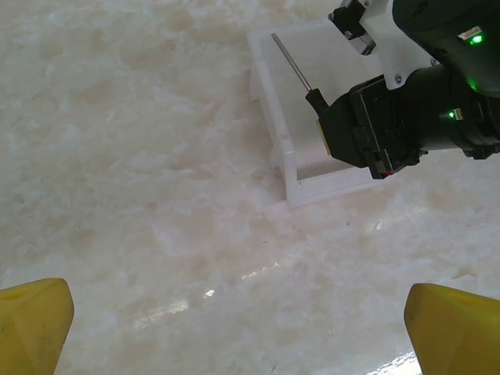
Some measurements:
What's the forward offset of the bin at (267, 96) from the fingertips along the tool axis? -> 26.1 cm
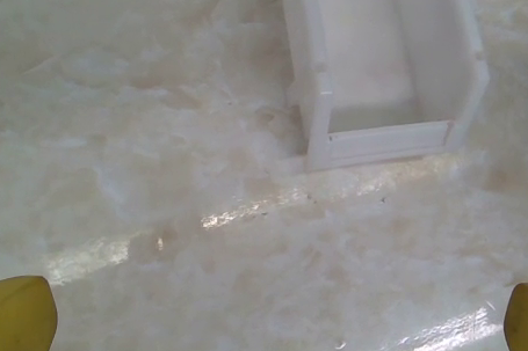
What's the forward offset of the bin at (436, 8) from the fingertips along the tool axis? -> 27.4 cm
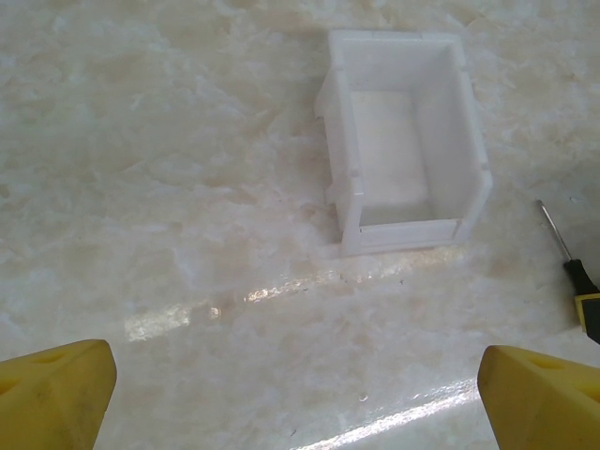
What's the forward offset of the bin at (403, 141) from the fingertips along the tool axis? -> 31.3 cm
